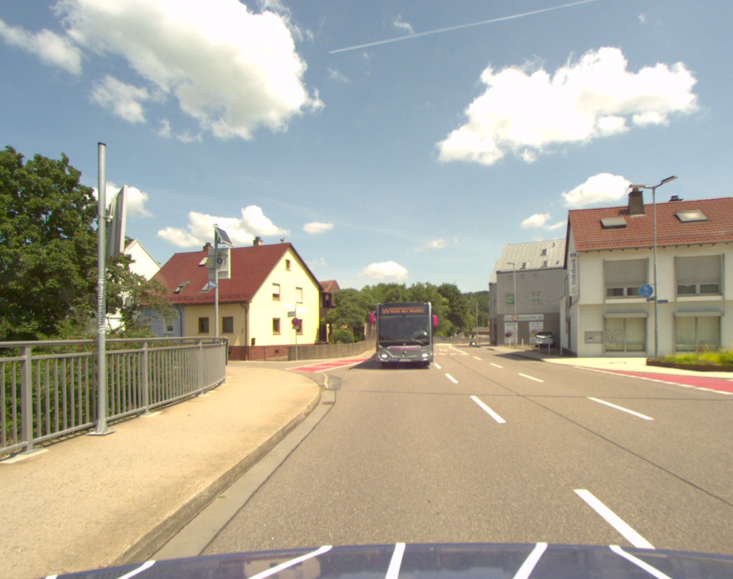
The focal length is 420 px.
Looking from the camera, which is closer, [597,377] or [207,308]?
[597,377]

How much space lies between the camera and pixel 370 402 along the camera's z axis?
9786 mm

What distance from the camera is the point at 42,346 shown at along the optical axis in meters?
20.8

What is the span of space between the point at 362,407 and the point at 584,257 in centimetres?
1875

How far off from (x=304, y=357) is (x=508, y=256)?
30526 mm

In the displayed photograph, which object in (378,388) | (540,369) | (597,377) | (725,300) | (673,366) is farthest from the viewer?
(725,300)

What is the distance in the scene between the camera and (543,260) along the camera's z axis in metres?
45.4

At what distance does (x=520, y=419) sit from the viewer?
7.40 m

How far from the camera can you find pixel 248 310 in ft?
101

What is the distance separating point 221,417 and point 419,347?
11.7 meters

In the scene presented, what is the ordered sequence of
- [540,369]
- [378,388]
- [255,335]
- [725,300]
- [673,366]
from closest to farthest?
[378,388], [673,366], [540,369], [725,300], [255,335]

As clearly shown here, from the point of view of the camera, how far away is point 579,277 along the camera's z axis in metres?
23.3

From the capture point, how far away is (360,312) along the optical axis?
117 ft

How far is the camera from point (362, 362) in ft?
82.2

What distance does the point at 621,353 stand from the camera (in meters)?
21.8

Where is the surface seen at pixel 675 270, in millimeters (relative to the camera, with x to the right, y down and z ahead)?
(16329, -991, 20973)

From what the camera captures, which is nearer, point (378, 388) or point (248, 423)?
point (248, 423)

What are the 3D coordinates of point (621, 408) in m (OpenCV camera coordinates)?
(5.38, 2.49, 8.15)

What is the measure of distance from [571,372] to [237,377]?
13.0m

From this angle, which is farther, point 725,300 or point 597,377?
point 725,300

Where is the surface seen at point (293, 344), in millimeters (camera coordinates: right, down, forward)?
(-5949, 4642, 34812)

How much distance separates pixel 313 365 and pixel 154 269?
84.3 feet

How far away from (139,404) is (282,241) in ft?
95.9
